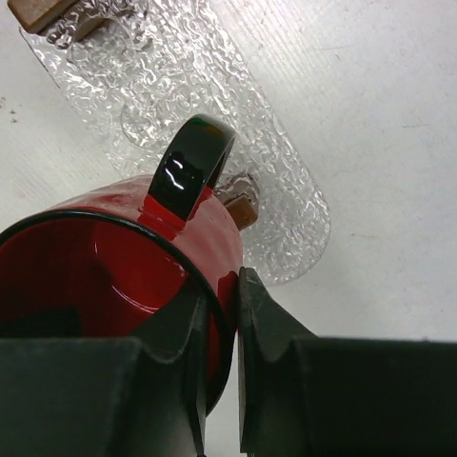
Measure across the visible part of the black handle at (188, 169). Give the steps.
True size ≈ 3.1 cm
Edge pixels: (169, 209), (214, 119)
Size in pixels = sqrt((214 - 169)^2 + (209 - 119)^2) = 101 px
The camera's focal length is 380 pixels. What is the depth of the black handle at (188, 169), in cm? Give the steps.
Distance from the camera = focal length * true size / size in pixels = 380 * 3.1 / 101 = 11.7 cm
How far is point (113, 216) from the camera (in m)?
0.101
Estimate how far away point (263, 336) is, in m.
0.078
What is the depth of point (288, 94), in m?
0.295
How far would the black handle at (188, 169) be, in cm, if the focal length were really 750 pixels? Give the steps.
Distance from the camera = focal length * true size / size in pixels = 750 * 3.1 / 101 = 23.0 cm
